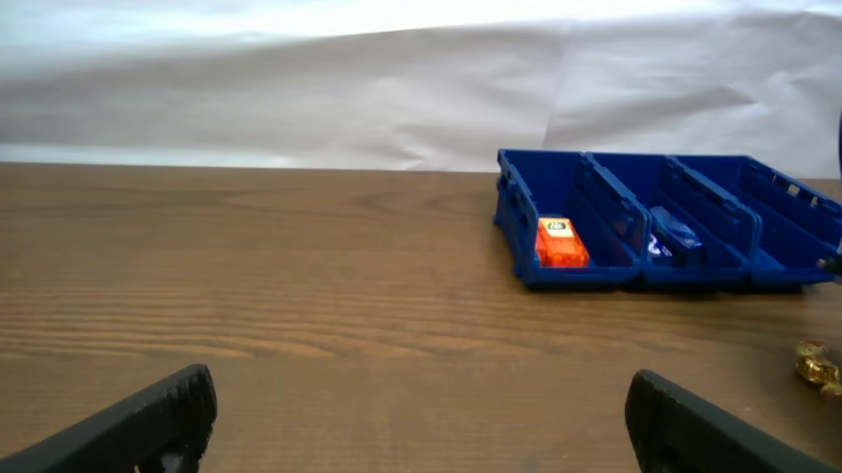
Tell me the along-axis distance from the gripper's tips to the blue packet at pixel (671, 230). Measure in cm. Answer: 32.9 centimetres.
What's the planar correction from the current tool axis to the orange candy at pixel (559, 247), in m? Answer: Right by 0.119 metres; down by 0.112 metres.
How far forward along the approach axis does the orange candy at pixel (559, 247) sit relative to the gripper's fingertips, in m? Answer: 0.288 metres.
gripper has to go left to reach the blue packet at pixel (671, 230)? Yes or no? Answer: No.
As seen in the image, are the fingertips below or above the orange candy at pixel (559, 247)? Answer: Below.
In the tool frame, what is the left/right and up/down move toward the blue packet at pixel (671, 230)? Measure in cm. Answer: Right by 24.0 centimetres; down by 11.0 centimetres.
